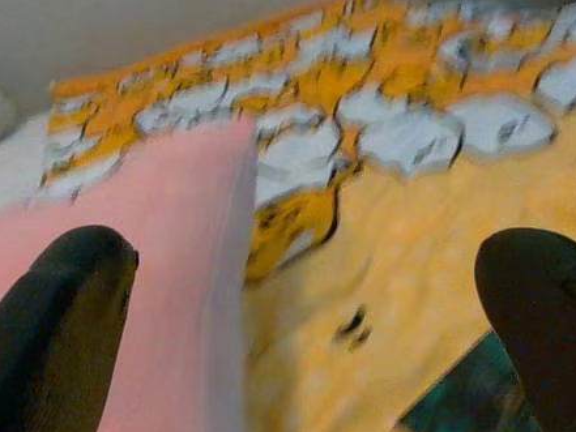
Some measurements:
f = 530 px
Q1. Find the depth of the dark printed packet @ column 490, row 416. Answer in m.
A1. About 0.270 metres.

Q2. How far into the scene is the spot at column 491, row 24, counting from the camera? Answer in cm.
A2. Somewhere near 84.7 centimetres.

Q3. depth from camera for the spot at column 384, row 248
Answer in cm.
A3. Somewhere near 41.8 centimetres.

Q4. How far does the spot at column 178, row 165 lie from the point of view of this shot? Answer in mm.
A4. It's about 331 millimetres away.

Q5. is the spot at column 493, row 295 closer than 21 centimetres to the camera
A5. Yes

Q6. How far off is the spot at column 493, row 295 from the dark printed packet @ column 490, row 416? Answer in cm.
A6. 19.8 centimetres

